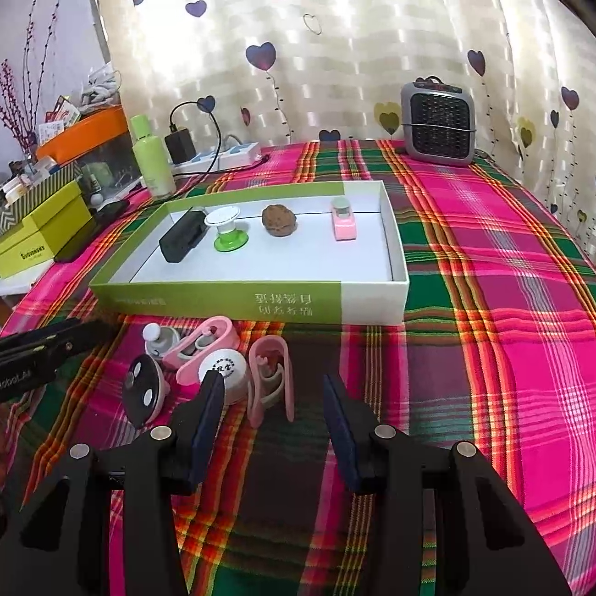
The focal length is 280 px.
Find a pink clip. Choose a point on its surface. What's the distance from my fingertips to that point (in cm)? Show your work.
Where the fingertips would meet: pixel (271, 385), depth: about 12.9 cm
Pink clip: pixel (270, 346), depth: about 15.3 cm
Ahead = object depth - fingertip depth = 15.3 - 12.9 = 2.4 cm
Right of the fingertips: about -0.1 cm
Down from the fingertips: about -1.5 cm
Total distance = sqrt(ahead^2 + right^2 + down^2) = sqrt(2.4^2 + (-0.1)^2 + (-1.5)^2) = 2.8 cm
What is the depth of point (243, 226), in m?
0.282
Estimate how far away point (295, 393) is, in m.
0.146
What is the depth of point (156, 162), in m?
0.383
